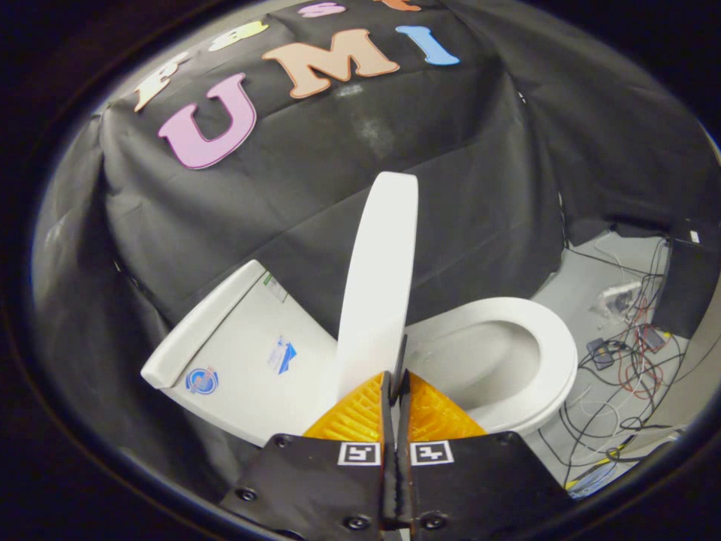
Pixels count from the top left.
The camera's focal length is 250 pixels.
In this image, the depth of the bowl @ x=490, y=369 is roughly 40 cm.
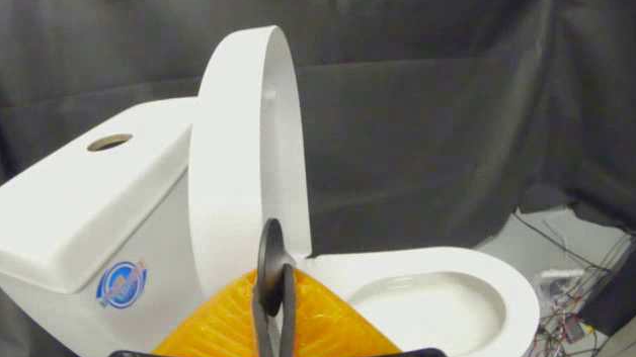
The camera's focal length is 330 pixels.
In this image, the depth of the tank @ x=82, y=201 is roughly 18 cm.
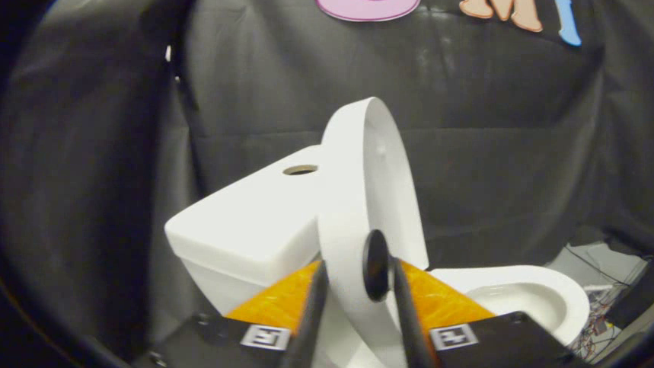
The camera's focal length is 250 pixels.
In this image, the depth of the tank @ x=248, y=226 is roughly 18 cm.
